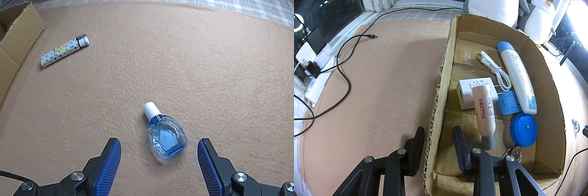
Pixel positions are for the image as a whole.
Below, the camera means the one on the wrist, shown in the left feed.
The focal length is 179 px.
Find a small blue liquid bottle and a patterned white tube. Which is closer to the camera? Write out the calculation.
Small blue liquid bottle: pixel (166, 134), depth ≈ 15.8 cm
Patterned white tube: pixel (64, 50), depth ≈ 22.6 cm
Comparison: 15.8 < 22.6
Answer: small blue liquid bottle
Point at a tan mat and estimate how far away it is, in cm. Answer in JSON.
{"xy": [244, 83], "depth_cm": 19.1}
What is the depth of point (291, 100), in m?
0.175
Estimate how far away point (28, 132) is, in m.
0.182
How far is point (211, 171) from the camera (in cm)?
8.4
